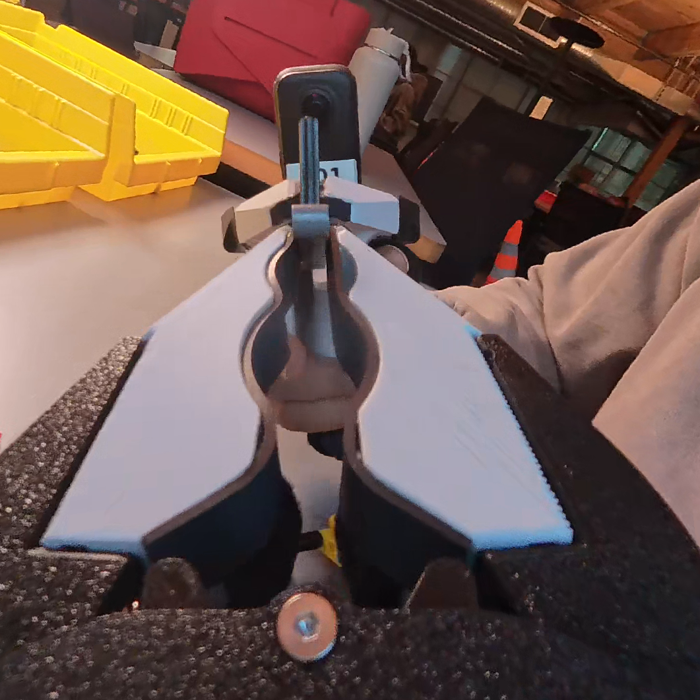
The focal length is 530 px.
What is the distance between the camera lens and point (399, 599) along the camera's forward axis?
23.6 centimetres

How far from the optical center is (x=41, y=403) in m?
0.255

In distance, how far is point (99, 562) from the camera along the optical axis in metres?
0.063

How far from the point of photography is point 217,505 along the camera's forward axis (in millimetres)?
69

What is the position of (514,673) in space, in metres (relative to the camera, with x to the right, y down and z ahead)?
(0.015, 0.029, 0.054)

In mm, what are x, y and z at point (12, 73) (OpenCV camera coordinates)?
(-293, -241, 418)

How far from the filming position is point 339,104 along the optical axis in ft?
0.890

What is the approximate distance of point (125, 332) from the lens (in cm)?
33.4

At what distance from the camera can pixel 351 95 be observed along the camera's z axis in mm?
270

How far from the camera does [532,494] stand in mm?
73

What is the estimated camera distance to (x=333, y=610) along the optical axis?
0.057 meters
